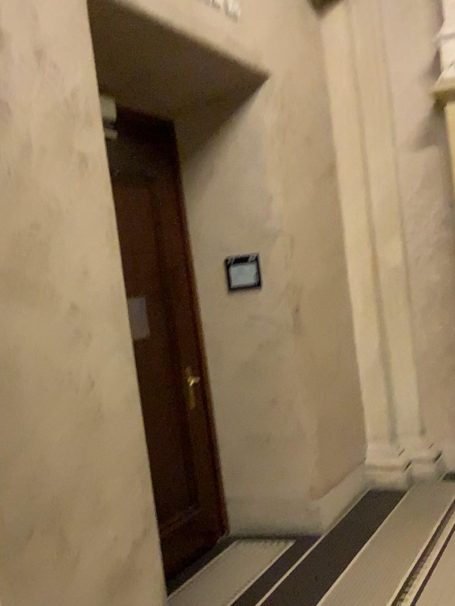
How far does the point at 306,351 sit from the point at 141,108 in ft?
5.52

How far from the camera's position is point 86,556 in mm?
2376

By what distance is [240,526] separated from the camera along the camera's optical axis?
4.46 m

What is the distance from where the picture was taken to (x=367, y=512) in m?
4.53

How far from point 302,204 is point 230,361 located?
1078 mm

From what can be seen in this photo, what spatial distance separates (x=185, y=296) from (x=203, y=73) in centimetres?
122

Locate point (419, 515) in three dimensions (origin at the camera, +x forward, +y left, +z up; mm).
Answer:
(4342, -1145, -1272)

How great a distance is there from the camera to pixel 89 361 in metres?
2.52

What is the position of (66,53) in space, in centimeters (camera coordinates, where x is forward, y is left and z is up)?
(259, 57, 87)

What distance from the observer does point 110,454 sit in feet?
8.39

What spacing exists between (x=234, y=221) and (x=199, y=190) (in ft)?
0.94

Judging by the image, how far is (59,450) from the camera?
2.32m

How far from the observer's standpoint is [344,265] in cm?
503

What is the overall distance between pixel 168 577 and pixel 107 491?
1453mm

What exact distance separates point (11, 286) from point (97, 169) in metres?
0.67

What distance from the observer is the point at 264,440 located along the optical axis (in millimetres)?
4366

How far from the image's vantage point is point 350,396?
4939mm

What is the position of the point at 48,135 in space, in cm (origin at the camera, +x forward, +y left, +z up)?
(245, 60, 56)
